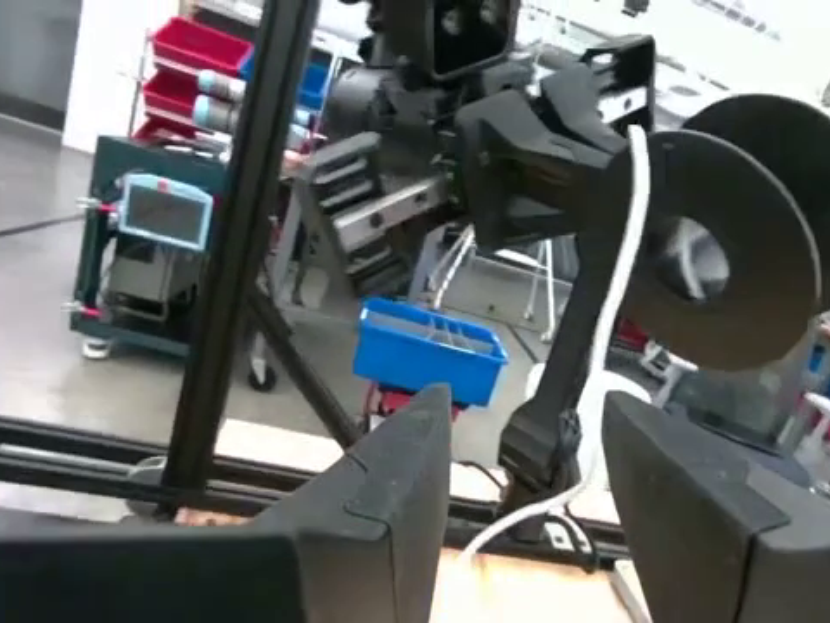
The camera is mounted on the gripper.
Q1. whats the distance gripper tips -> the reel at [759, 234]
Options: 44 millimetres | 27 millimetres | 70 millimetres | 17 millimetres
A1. 70 millimetres

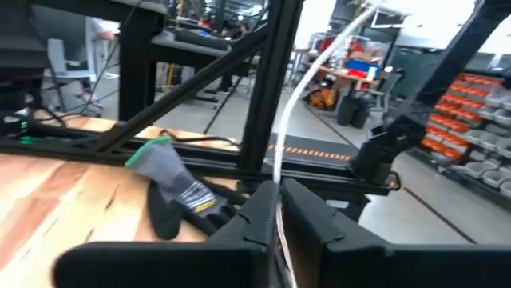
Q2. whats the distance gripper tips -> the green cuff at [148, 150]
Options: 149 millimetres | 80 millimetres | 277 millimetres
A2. 277 millimetres

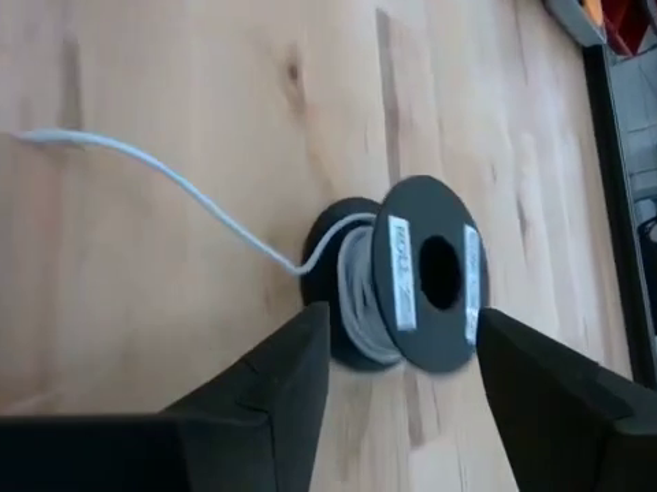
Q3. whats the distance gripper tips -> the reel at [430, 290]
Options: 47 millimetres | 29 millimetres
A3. 47 millimetres

